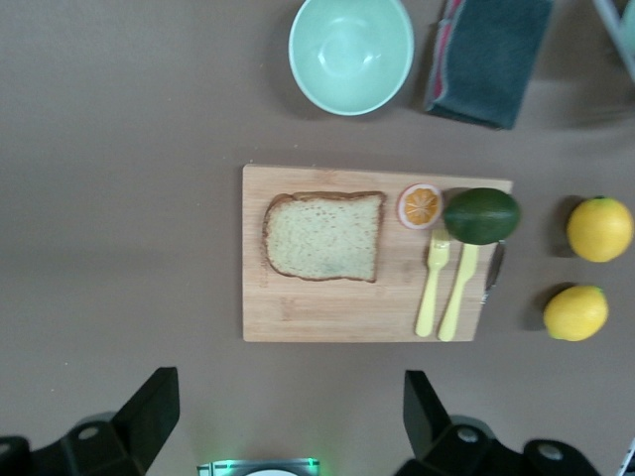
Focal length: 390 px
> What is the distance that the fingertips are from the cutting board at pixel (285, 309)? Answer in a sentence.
It measures 35.0 cm.
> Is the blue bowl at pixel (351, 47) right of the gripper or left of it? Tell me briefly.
Right, I think.
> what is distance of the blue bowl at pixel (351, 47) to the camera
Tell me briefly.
About 40.2 cm from the camera.
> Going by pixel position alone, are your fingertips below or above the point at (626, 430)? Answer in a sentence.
The fingertips appear above the point at (626, 430) in the image.
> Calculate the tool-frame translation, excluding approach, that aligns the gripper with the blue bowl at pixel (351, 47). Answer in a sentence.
To center the blue bowl at pixel (351, 47) on the tool axis, the gripper moves 4.7 cm to the right and 23.4 cm up.
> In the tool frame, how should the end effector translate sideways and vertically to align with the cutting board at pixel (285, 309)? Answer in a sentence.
It's 3.2 cm to the left and 7.3 cm down.
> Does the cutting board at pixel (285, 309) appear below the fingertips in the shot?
No.
